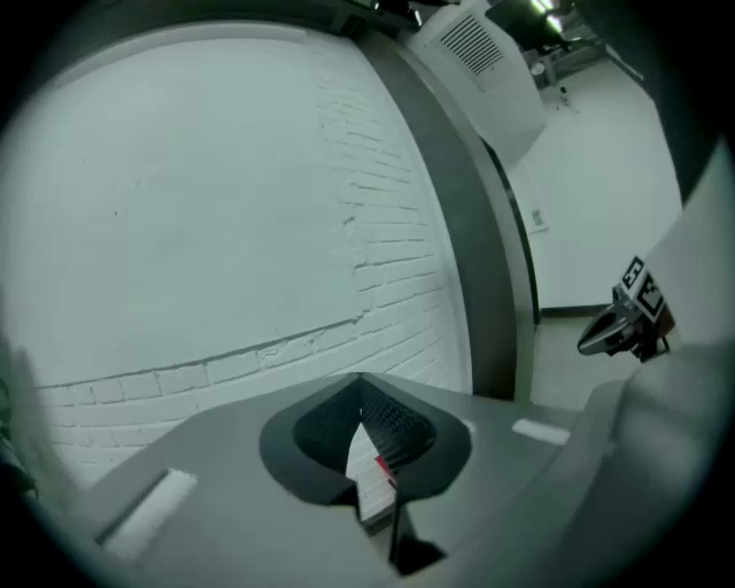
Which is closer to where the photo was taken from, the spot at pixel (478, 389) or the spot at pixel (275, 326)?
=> The spot at pixel (275, 326).
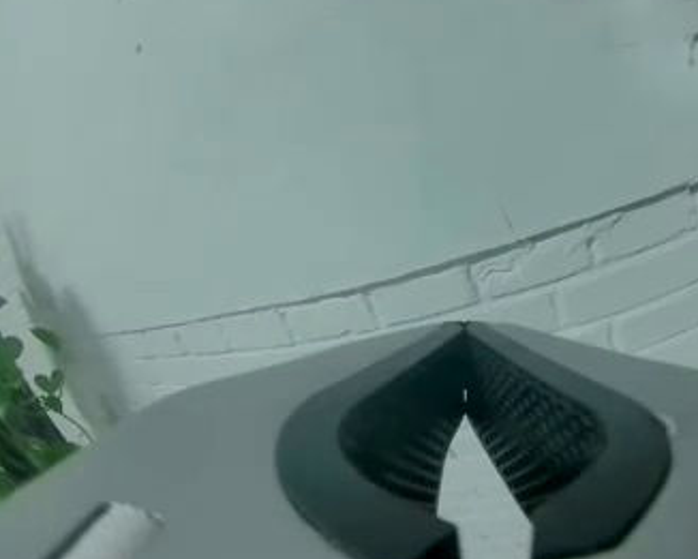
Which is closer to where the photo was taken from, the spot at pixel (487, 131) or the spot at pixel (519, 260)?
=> The spot at pixel (487, 131).
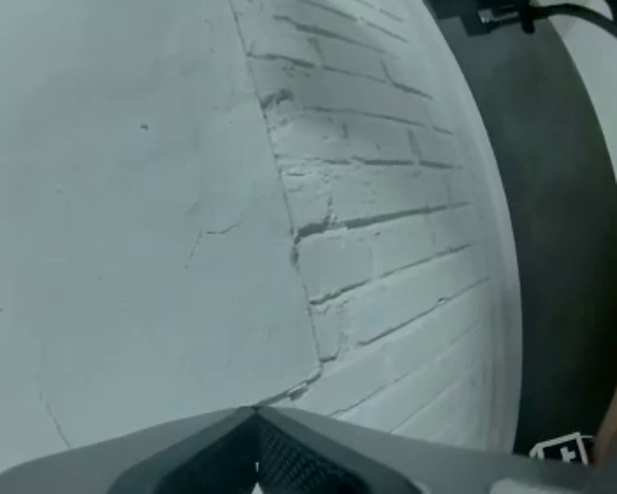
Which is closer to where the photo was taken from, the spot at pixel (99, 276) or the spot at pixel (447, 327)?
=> The spot at pixel (99, 276).
